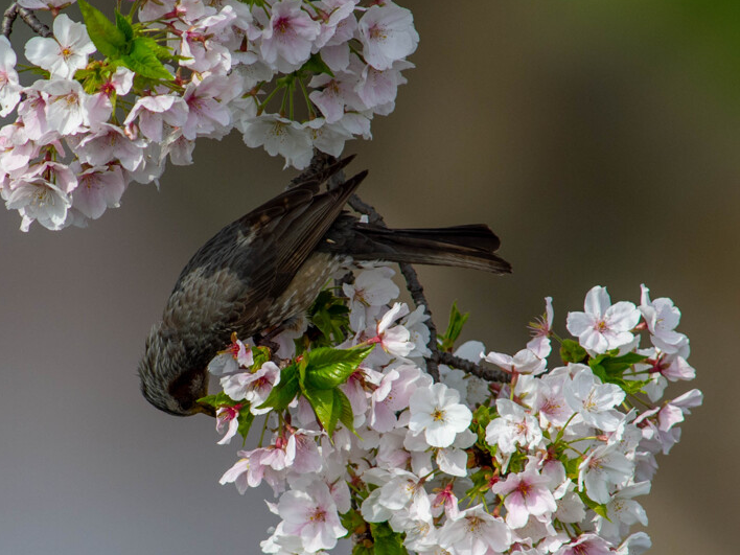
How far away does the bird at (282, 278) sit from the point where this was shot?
Around 82.6 cm
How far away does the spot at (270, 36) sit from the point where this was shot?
Around 72.1 cm
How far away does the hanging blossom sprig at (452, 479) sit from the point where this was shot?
Around 74.2 cm
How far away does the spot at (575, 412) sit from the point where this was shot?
Around 71.1 cm
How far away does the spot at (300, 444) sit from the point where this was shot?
Around 72.2 cm
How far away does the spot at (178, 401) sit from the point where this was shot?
Around 85.9 cm
